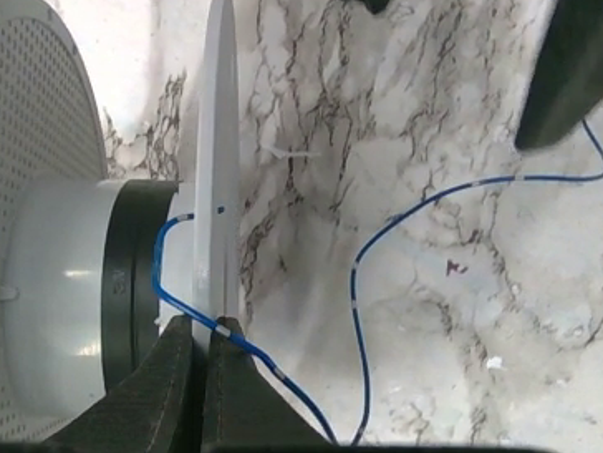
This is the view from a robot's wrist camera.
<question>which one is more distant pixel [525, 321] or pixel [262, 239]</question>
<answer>pixel [262, 239]</answer>
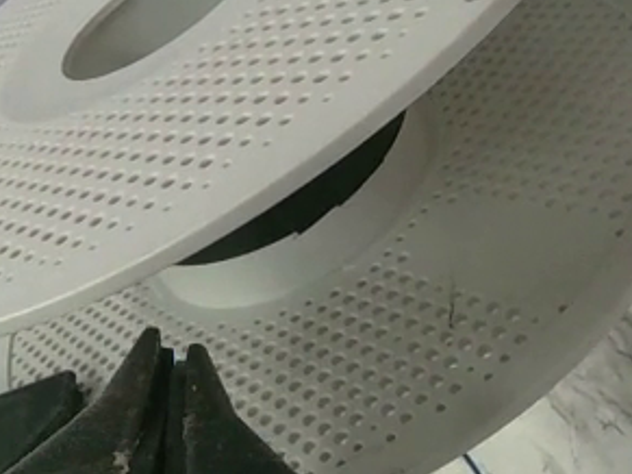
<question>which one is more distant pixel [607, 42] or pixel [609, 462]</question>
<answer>pixel [609, 462]</answer>
